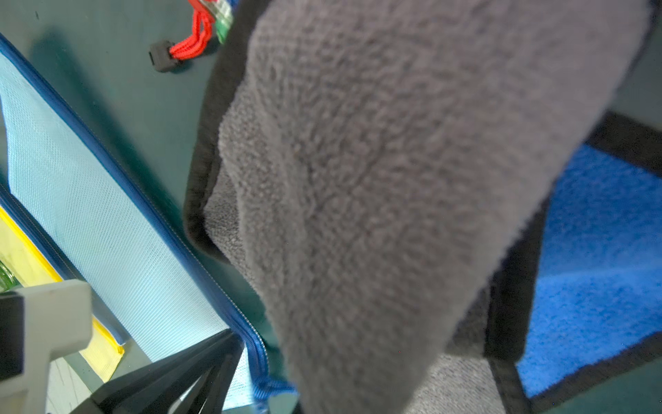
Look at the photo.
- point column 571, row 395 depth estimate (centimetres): 10
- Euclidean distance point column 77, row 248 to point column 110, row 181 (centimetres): 15
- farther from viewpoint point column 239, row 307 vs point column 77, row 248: point column 77, row 248
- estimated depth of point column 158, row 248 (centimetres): 19
